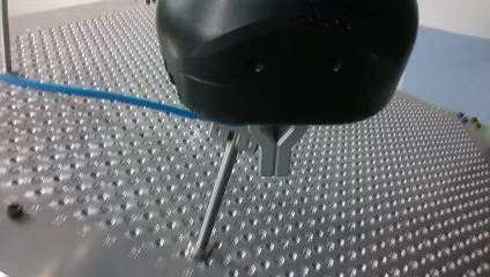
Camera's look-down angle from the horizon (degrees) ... 30
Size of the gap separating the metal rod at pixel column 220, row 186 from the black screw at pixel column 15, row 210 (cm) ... 12.3
